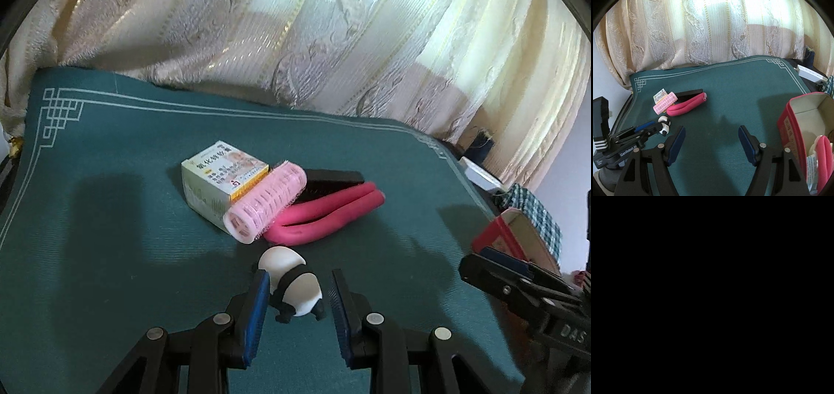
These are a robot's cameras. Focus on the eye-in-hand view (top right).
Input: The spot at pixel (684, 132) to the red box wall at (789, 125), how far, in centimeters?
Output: 15.3
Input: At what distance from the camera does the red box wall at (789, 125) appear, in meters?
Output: 0.102
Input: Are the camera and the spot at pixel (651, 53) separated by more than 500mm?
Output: no
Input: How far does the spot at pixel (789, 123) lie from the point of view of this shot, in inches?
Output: 4.0
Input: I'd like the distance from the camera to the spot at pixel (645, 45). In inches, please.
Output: 10.2
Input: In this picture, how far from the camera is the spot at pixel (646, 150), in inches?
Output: 2.6
